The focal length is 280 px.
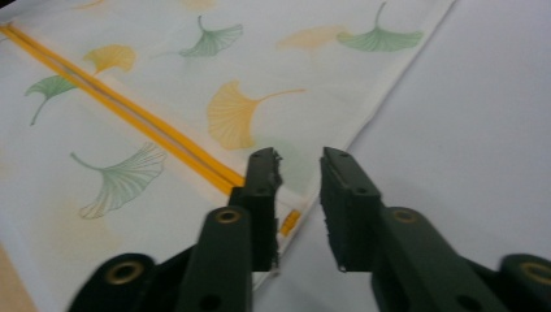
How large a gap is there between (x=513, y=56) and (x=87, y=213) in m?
0.260

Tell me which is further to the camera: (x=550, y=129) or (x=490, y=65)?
(x=490, y=65)

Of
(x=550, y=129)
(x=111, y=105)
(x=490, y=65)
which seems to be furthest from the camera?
(x=111, y=105)

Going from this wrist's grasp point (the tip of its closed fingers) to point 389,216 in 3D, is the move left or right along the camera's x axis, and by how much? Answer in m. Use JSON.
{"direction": "right", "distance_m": 0.020}

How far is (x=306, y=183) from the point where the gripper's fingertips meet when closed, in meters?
0.030

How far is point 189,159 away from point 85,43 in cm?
18.8

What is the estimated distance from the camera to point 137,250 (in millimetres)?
141

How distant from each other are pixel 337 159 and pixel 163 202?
0.337 feet

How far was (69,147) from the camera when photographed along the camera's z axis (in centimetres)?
18.8

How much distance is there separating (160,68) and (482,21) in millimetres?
227

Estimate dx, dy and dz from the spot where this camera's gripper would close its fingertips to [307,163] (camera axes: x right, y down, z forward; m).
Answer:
(0.008, -0.003, 0.035)

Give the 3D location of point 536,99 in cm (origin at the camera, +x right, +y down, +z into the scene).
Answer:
(13.5, -2.9, 14.5)

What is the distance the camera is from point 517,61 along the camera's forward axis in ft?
0.524

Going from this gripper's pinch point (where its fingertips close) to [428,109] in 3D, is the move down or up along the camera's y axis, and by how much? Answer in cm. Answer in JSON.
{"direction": "up", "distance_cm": 3.2}

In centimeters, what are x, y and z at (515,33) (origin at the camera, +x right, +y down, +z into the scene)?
(14.7, -7.5, 17.2)

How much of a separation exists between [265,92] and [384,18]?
0.105 m

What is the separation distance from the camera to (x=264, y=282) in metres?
0.120

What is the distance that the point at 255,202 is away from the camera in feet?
0.250

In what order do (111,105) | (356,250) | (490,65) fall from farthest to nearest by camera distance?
(111,105) > (490,65) > (356,250)

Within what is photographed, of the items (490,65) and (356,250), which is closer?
(356,250)

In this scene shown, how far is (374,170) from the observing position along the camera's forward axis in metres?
0.140

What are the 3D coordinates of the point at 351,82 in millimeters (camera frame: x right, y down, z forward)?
(47, -45, 174)

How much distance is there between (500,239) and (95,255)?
0.187m

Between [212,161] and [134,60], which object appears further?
[134,60]

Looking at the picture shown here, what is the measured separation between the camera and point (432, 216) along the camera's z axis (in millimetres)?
124

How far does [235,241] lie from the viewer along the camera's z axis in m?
0.062

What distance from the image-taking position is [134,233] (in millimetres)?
146
